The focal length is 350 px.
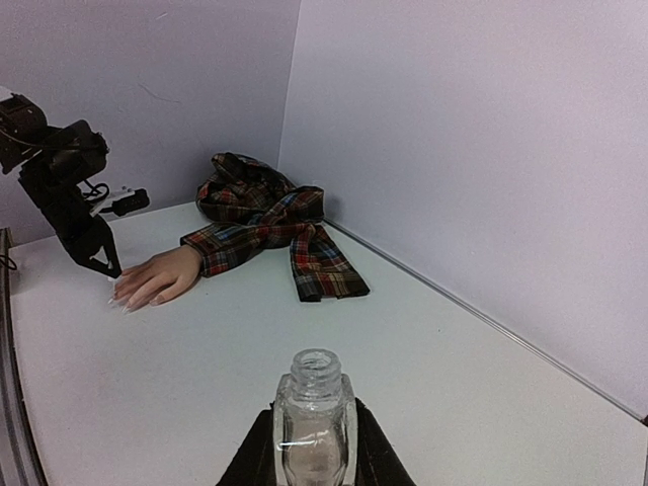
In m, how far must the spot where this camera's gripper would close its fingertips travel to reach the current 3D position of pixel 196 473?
0.308

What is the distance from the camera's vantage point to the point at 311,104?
0.859 meters

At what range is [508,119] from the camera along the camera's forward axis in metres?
0.525

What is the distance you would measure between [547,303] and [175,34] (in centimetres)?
93.3

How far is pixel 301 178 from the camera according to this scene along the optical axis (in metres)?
0.956

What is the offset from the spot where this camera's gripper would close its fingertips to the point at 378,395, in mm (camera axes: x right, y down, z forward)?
(80, 152, 339)

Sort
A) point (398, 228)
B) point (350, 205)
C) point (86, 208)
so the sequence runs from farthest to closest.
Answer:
point (350, 205) → point (398, 228) → point (86, 208)

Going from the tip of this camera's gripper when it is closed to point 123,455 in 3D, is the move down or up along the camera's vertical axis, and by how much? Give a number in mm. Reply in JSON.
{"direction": "down", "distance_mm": 179}

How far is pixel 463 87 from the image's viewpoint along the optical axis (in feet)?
1.870

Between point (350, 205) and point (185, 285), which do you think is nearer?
point (185, 285)

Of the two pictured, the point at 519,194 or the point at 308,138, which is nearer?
the point at 519,194

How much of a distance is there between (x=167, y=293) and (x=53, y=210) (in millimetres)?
226

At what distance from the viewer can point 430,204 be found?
0.688m

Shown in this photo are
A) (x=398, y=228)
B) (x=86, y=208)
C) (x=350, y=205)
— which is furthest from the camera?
(x=350, y=205)

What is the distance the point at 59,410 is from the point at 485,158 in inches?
30.17

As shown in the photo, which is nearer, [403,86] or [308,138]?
[403,86]

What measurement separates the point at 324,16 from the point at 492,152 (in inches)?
21.02

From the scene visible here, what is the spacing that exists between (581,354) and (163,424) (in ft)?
2.286

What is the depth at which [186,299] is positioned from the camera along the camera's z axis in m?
0.535

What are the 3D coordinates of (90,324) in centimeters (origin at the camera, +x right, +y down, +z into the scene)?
(-34.0, 12.2, 44.0)

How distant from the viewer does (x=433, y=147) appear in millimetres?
650

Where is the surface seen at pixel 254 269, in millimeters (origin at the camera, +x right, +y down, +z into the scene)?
(-115, 49, 639)

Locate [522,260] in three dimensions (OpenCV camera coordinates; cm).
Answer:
(38.0, 3.2, 56.8)

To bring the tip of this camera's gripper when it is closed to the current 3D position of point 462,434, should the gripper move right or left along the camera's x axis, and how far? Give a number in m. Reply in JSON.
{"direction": "right", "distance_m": 0.188}

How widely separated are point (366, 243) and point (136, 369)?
1.908 ft

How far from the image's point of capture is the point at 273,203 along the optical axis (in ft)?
2.552

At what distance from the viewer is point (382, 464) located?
0.065 metres
